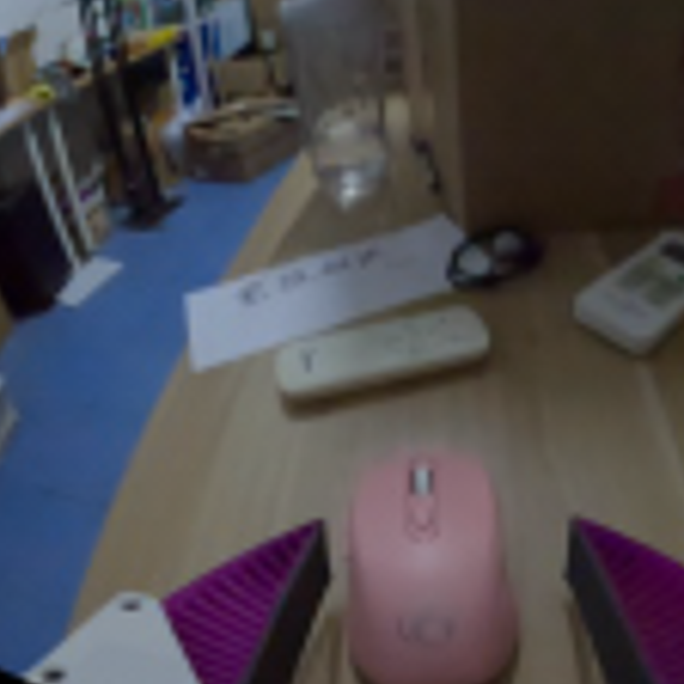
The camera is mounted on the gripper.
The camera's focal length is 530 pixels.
<question>please estimate depth for the point at (442, 577)</question>
<answer>approximately 16.1 centimeters</answer>
<question>Which is the closer of the two, the point at (680, 393) or the point at (491, 45)?</question>
<answer>the point at (680, 393)</answer>
<question>Please tell me the depth of the point at (558, 571) as seen from the camera.</question>
<answer>approximately 19.1 centimeters</answer>
<question>How far is the point at (522, 424) from me, looking through this camera?</question>
<answer>approximately 25.5 centimeters</answer>
<question>depth from camera for the point at (436, 381)</question>
<answer>approximately 28.8 centimeters</answer>
